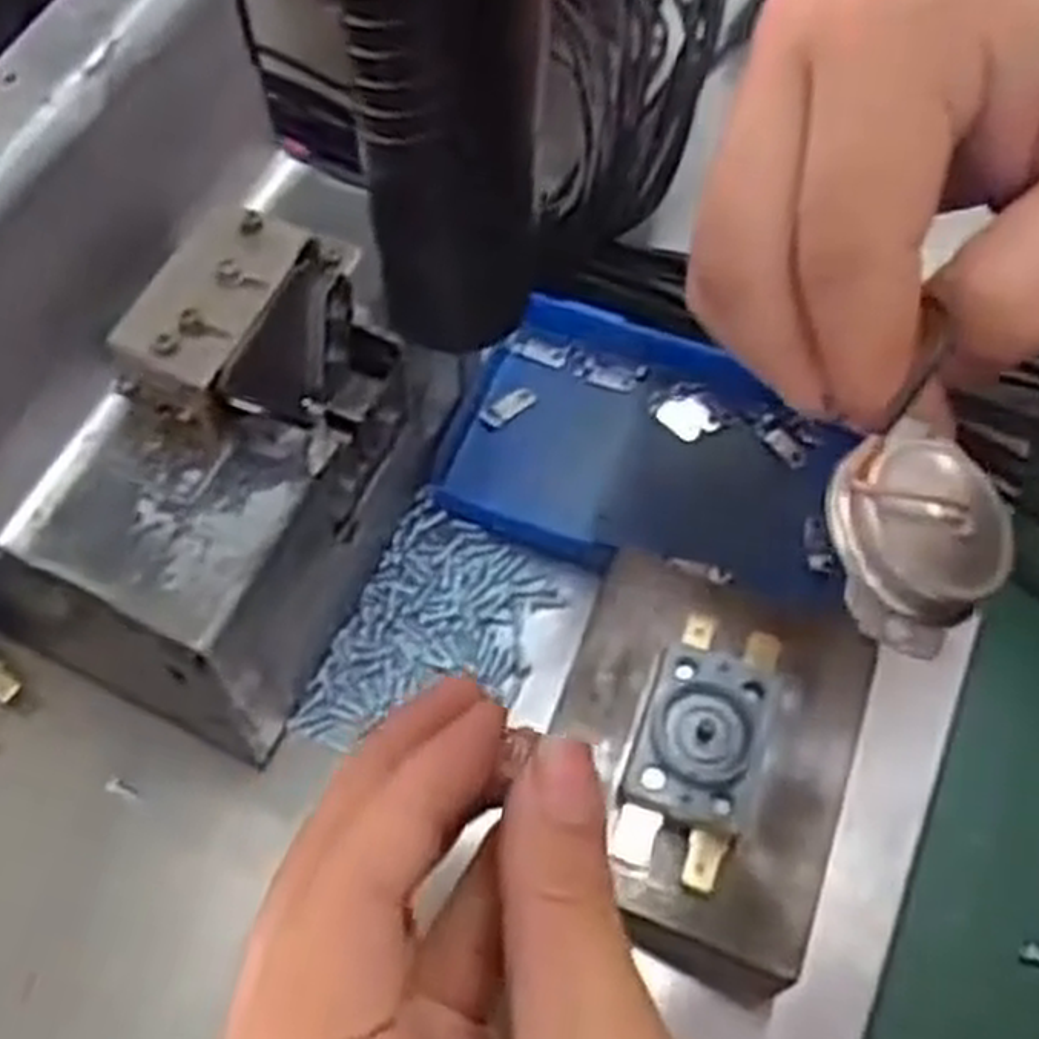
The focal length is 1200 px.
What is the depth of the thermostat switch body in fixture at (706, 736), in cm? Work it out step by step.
Endpoints: (767, 632), (688, 891)
Actual size: about 6.0 cm
Size in the image = sqrt((767 - 688)^2 + (891 - 632)^2) = 271 px
Distance from the camera = focal length * actual size / size in the image = 1200 * 6.0 / 271 = 26.6 cm
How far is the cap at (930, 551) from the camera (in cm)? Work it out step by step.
Endpoints: (835, 466), (977, 608)
Actual size: about 2.8 cm
Size in the image = sqrt((977 - 835)^2 + (608 - 466)^2) = 201 px
Distance from the camera = focal length * actual size / size in the image = 1200 * 2.8 / 201 = 16.7 cm
